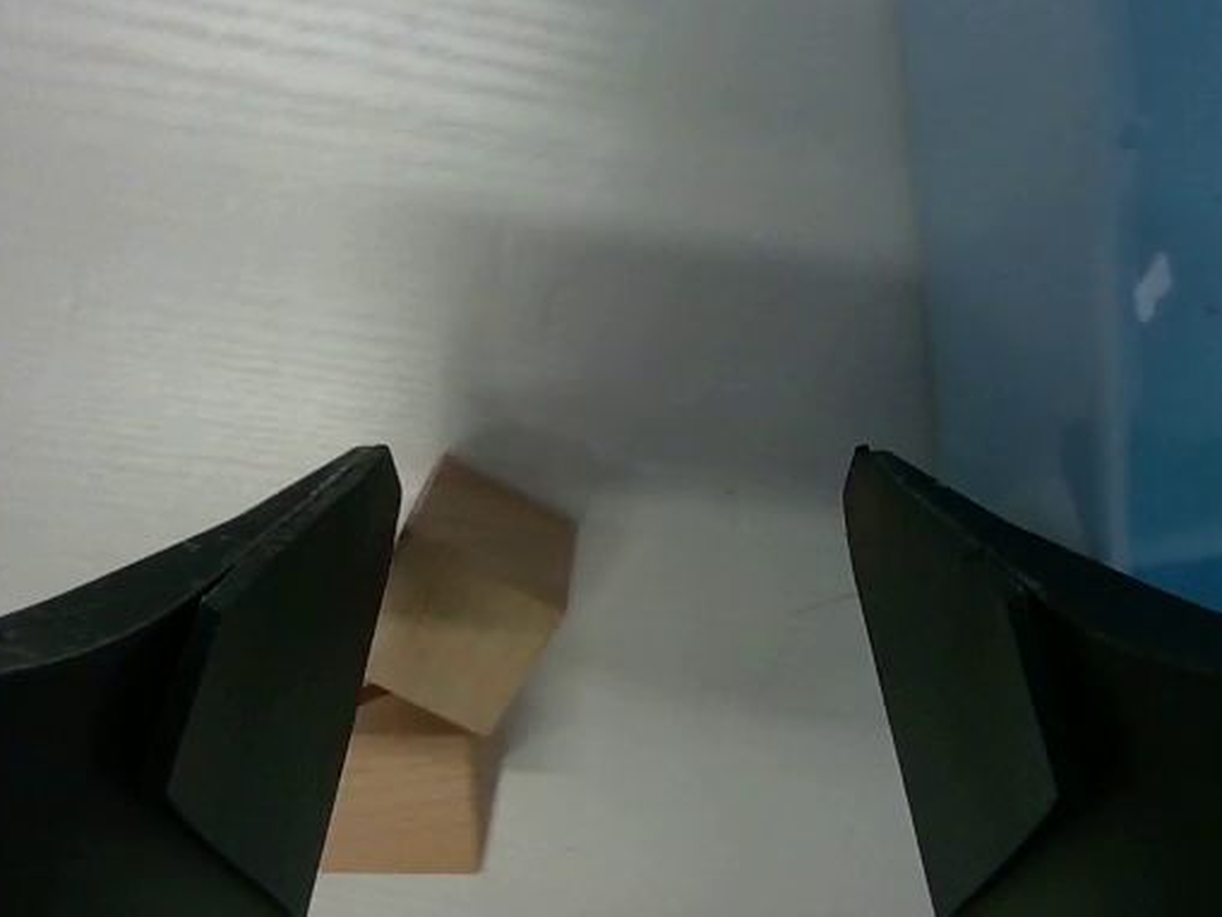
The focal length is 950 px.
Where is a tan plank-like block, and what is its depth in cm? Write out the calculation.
Pixel: (471, 610)
Edges: (417, 703), (520, 497)
Apparent span = √((520 − 417)² + (703 − 497)²) = 230 px
Actual span ≈ 3.9 cm
Distance from the camera = focal length × actual span / apparent span = 950 × 3.9 / 230 = 16.1 cm
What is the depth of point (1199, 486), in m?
0.18
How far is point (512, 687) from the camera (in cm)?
15.7
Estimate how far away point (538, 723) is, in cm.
19.4
